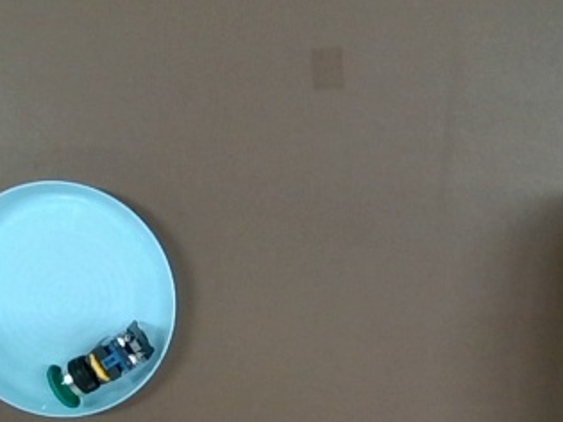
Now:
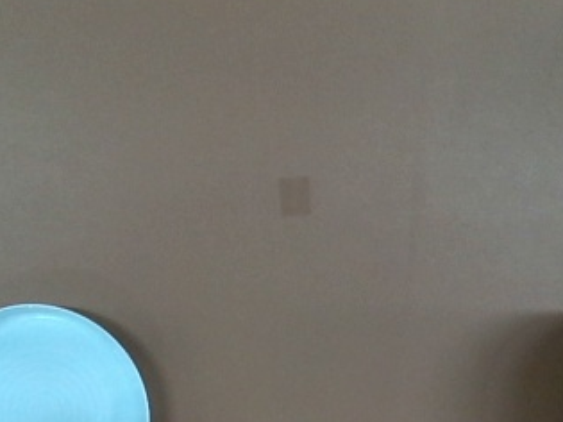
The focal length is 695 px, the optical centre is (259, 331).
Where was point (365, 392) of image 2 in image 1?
[399, 276]
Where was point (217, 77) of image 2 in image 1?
out of view
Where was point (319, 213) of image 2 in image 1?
[353, 86]
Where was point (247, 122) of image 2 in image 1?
out of view
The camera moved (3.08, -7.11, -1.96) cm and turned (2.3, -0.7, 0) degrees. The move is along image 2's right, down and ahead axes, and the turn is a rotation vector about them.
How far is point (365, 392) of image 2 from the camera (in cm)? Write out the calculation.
Same point in image 1: (399, 276)
Lens distortion: small
Without the rotation = (399, 276) rotated by (-2.3, 0.7, 0) degrees = (408, 304)
Parallax in y = 304 − 392 = -88 px
Pixels from centre = 304 − 331 = -27 px
Depth = (focal length × move down − pixels from centre × move ahead) / parallax = (695 × (-7.11) − (-27) × (-1.96)) / (-88) = (-4941.45 − 52.92) / (-88) = -4994.37 / (-88) = 56.8 cm
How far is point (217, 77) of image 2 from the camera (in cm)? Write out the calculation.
Same point in image 1: out of view, so can't triangulate
Estimated depth ≈ 54.0 cm
